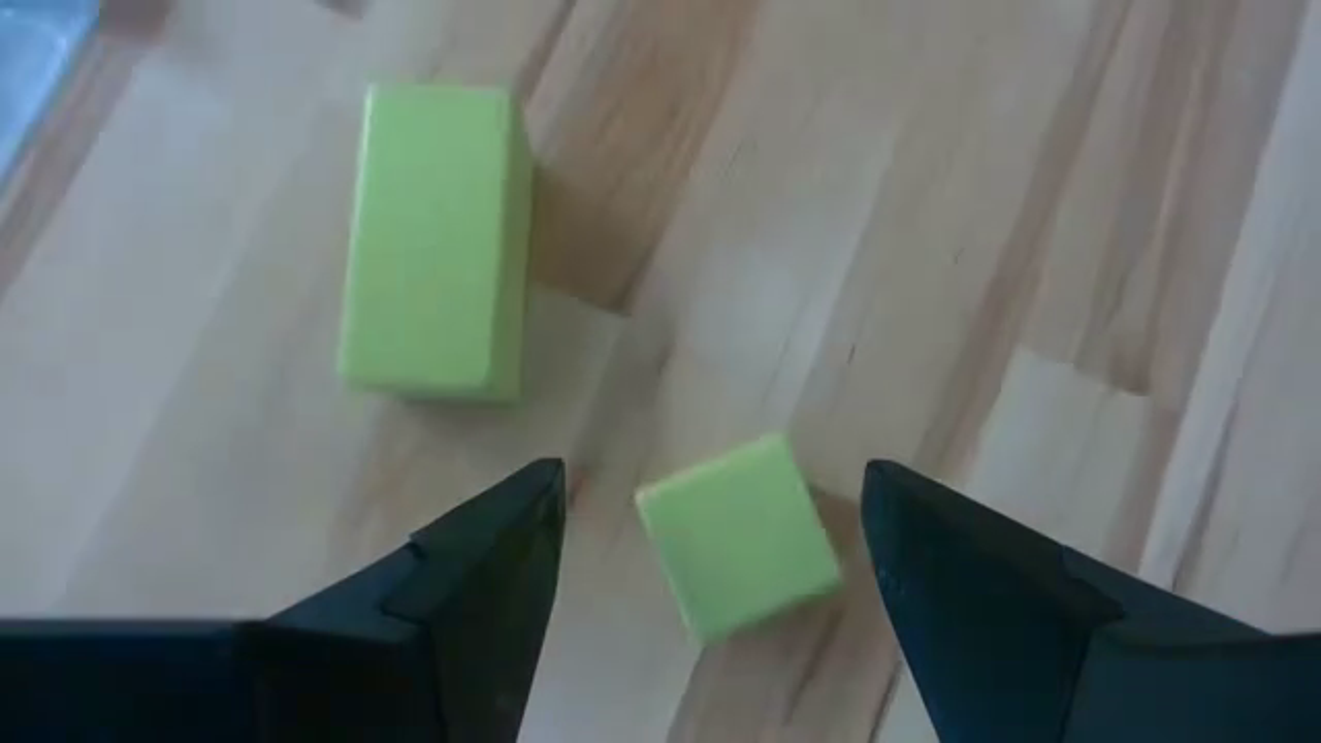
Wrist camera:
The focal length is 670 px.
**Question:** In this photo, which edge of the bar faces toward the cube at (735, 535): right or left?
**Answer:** right

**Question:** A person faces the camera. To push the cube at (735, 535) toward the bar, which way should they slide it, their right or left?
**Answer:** right

